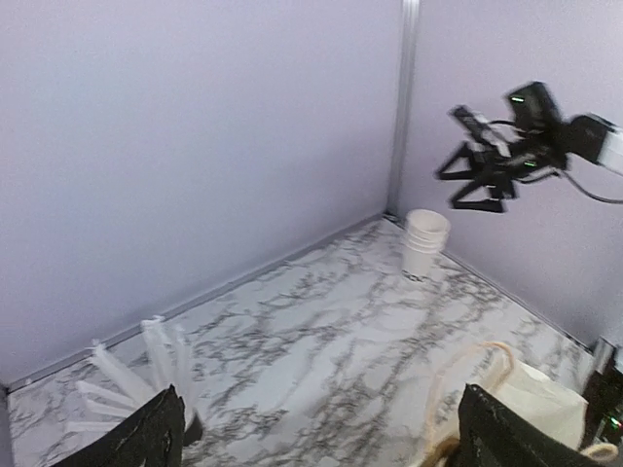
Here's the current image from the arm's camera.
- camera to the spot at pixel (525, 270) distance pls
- 28.1 inches
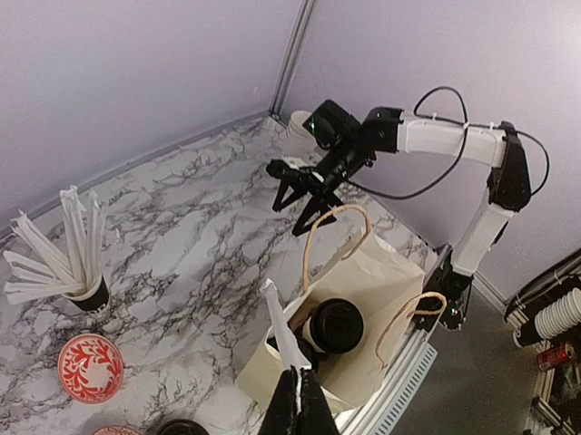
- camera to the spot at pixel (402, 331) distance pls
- 12.4 inches
